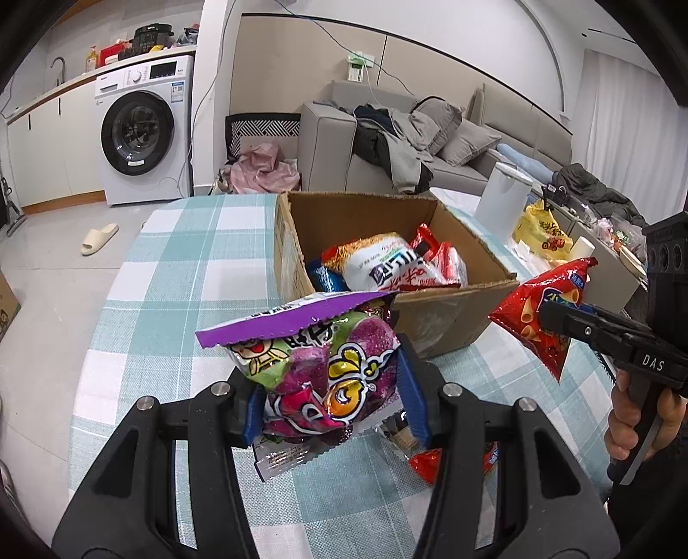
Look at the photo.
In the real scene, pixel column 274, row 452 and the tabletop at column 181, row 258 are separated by 30cm, point to point.
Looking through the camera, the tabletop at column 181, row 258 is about 31cm away.
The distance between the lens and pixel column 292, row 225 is 21cm.
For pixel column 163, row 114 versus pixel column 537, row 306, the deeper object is pixel column 163, row 114.
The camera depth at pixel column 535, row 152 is 202cm.
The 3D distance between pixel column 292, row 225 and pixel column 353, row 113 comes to 150cm.
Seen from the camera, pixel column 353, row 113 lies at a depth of 140cm.
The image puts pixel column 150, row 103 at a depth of 89cm.
